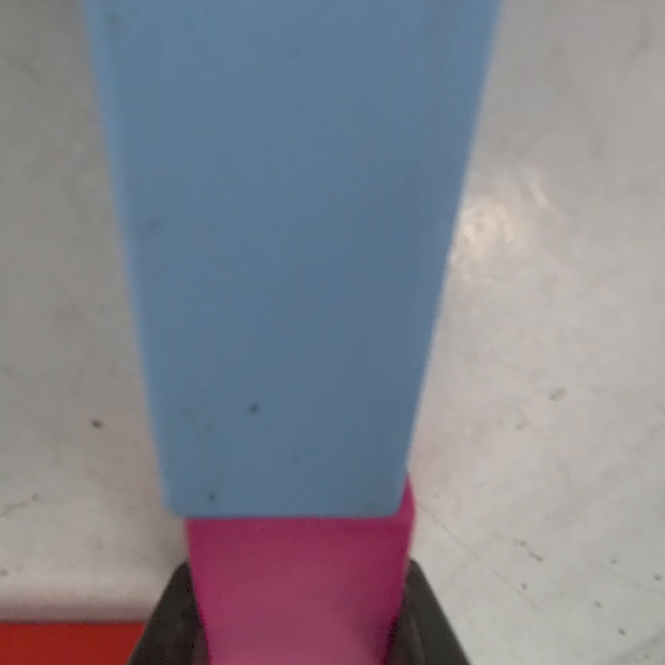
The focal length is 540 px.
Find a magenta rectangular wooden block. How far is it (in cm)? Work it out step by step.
Position in the image: (299, 644)
Opposite edges: (206, 639), (399, 607)
Size in the image = sqrt((399 - 206)^2 + (639 - 607)^2) = 196 px
Physical size: about 2.8 cm
Depth = focal length * physical size / size in the image = 540 * 2.8 / 196 = 7.7 cm
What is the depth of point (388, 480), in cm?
6.1
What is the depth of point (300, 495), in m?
0.06
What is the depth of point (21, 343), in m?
0.07
